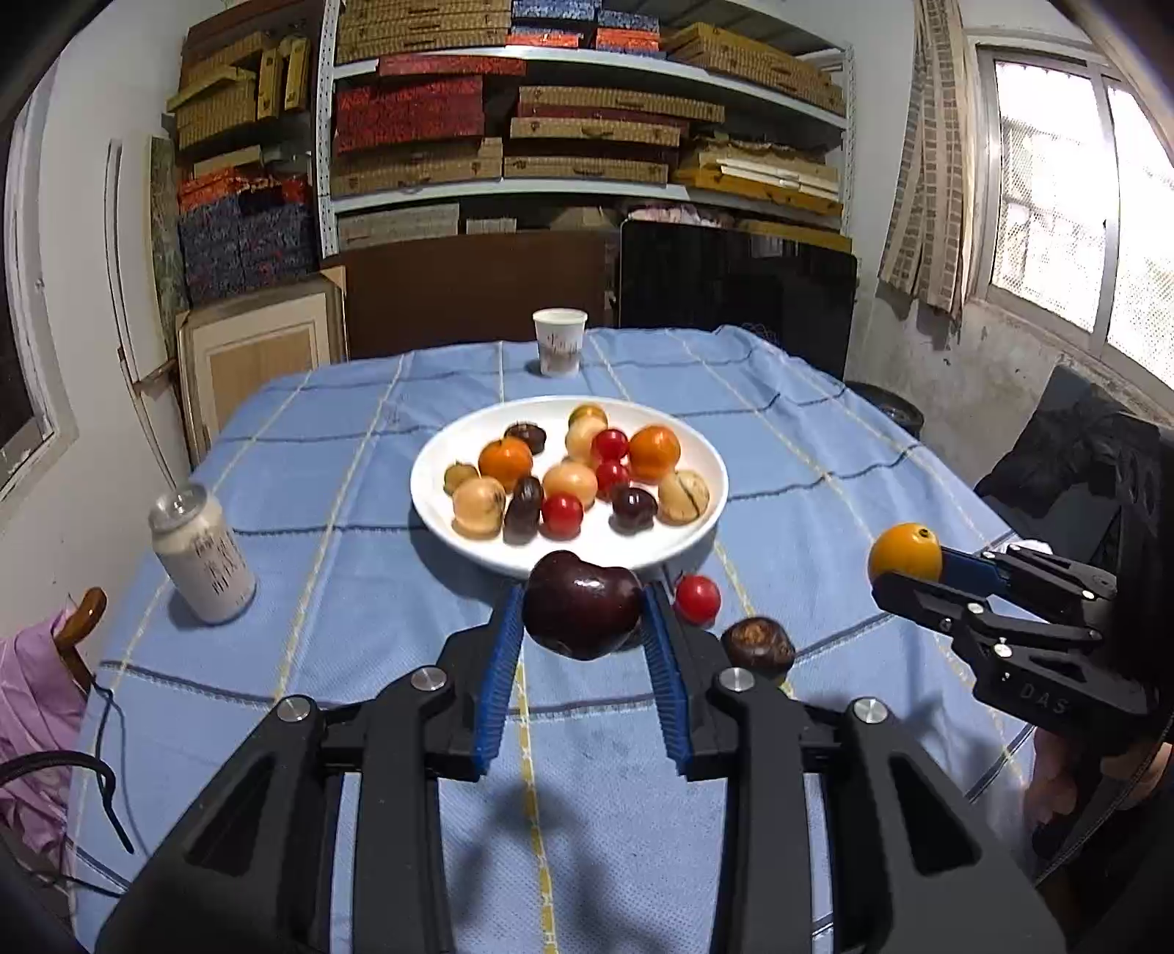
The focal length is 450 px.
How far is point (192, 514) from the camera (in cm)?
21.7
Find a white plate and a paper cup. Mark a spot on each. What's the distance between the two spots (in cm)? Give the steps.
White plate: at (596, 544), depth ≈ 32.8 cm
Paper cup: at (556, 326), depth ≈ 56.0 cm
Offset in the image plane ≈ 25.2 cm
Depth offset = 56.0 - 32.8 = 23.2 cm
Distance = √(offset in the image plane² + depth offset²) = √(25.2² + 23.2²) = 34.3 cm
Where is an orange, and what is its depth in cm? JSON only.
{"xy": [907, 548], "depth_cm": 15.4}
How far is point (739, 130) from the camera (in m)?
1.339
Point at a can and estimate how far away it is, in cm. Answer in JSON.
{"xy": [193, 541], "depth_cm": 21.2}
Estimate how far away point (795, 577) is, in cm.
31.1
